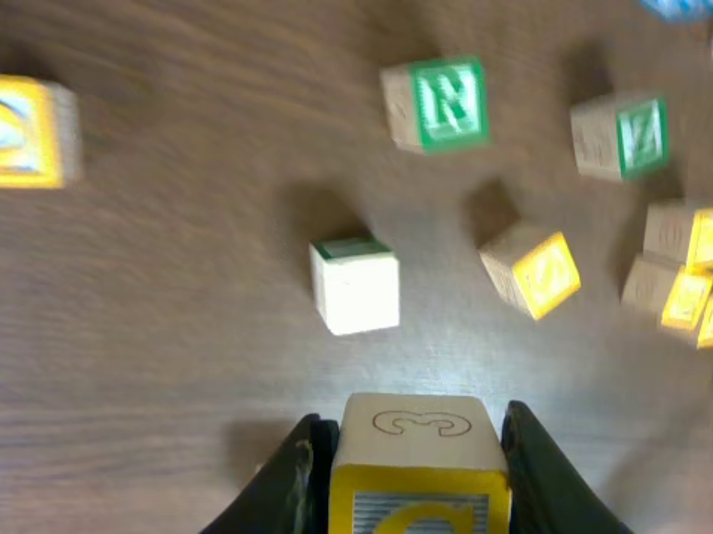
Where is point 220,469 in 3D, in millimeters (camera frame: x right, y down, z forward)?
(-64, 97, 236)

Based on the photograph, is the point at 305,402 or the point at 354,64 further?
the point at 305,402

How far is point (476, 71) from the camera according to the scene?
0.183 m

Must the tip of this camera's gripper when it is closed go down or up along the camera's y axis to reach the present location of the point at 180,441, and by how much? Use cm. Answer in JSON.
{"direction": "down", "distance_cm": 4.5}

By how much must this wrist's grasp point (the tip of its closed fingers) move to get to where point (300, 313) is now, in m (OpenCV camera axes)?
(-0.033, -0.012, 0.131)

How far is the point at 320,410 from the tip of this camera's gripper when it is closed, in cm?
15.5

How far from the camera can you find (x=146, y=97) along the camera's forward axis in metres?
0.185

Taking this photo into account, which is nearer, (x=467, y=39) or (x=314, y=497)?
(x=314, y=497)

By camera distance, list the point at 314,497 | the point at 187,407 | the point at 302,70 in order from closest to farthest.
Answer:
the point at 314,497 → the point at 302,70 → the point at 187,407

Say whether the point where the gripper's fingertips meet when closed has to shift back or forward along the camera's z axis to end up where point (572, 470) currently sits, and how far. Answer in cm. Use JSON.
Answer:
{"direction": "back", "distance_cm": 2.7}

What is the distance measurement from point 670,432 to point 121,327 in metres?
0.365

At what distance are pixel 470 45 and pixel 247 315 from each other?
0.156m

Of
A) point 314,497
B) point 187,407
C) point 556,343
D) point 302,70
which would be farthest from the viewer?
point 556,343

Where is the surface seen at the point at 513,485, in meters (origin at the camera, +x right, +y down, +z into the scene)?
(0.026, 0.036, 0.076)

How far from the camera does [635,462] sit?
1.083 feet

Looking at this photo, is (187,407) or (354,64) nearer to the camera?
(354,64)

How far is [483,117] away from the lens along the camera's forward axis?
190mm

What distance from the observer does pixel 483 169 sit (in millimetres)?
232

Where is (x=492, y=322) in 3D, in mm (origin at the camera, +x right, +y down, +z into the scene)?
(75, 30, 258)

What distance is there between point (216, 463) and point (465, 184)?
17.9 centimetres

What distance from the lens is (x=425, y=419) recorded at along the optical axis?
93 mm

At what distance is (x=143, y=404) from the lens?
0.711 feet

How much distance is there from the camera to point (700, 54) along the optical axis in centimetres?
24.8

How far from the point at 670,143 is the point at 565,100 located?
0.264ft

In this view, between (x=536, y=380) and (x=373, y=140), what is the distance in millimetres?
173

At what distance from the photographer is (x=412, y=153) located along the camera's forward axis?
0.719 ft

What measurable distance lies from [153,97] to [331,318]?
10.7cm
